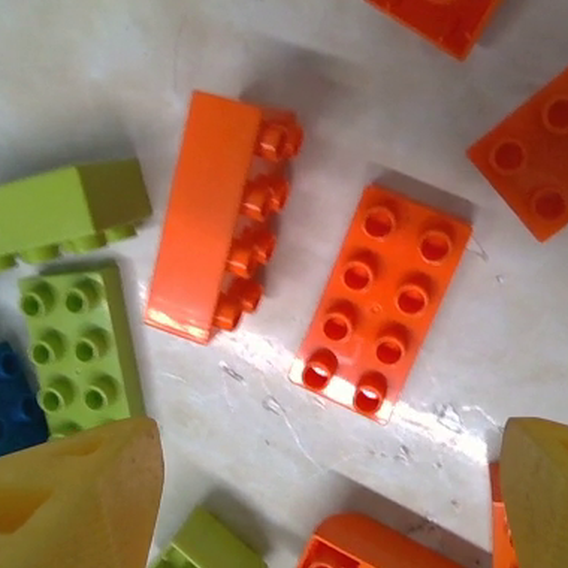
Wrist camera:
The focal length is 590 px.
Operator: The arm nudges the tipped orange brick seen at (x=208, y=218) directly toward the flat orange brick seen at (x=384, y=293). In which image direction does the tipped orange brick seen at (x=208, y=218) move, left or right?
Robot: Right.
Operator: Facing the camera, which way do I nudge the flat orange brick seen at (x=384, y=293) so it gets nearer the tipped orange brick seen at (x=208, y=218), my left or right?
Robot: Right.
